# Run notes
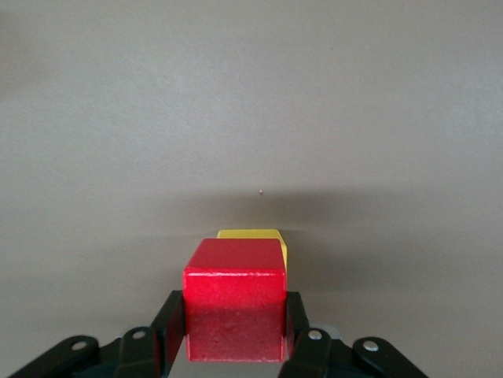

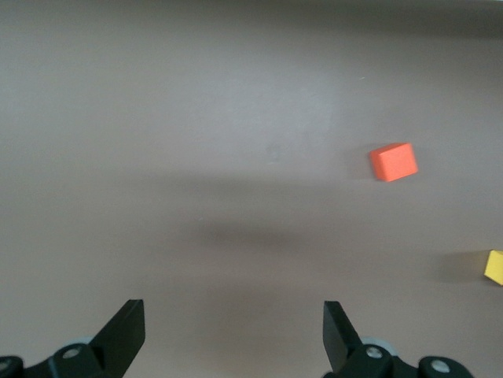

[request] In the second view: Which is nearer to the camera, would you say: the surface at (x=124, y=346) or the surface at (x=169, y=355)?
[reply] The surface at (x=124, y=346)
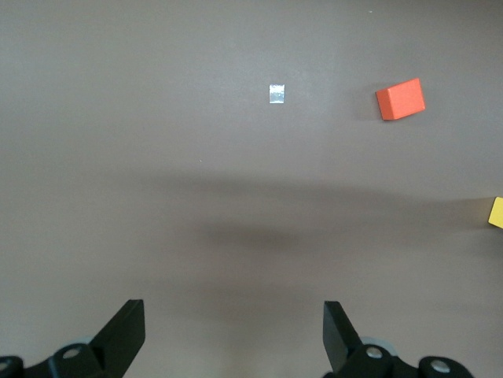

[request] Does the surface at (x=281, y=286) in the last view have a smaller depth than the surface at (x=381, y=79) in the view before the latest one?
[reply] Nope
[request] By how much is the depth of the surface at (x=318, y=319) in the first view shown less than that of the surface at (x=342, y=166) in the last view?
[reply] 26.3 centimeters
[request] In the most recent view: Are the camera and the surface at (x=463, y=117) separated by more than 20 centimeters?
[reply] Yep
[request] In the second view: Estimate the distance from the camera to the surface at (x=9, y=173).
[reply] 54.6 centimeters
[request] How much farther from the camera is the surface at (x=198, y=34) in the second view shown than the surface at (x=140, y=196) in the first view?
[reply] 24.7 centimeters
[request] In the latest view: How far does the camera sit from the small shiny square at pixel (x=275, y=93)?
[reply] 50.4 centimeters
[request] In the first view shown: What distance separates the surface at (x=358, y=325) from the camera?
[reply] 27.0 centimeters
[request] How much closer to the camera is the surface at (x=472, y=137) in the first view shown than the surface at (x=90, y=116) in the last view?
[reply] 26.6 centimeters
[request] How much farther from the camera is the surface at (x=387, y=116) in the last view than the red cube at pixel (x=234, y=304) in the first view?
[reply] 33.8 centimeters
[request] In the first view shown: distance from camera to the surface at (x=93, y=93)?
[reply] 23.4 centimeters
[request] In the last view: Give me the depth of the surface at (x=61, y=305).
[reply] 60.9 centimeters
